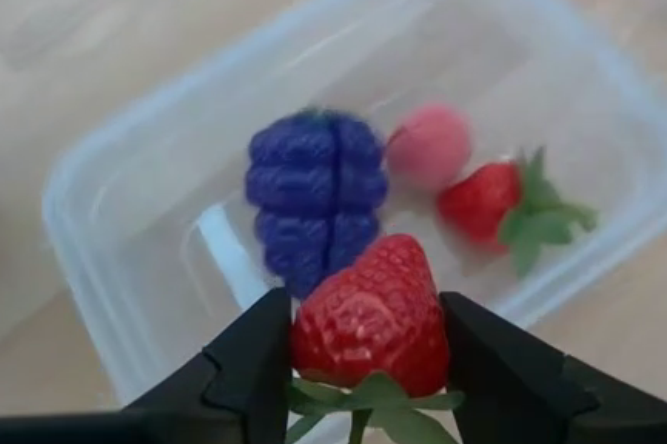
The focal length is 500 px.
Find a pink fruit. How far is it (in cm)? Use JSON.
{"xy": [430, 147], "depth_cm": 17.5}
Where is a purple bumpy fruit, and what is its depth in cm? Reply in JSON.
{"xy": [316, 196], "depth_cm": 15.3}
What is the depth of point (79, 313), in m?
0.196
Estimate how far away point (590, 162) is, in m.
0.194
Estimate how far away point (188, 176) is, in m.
0.209
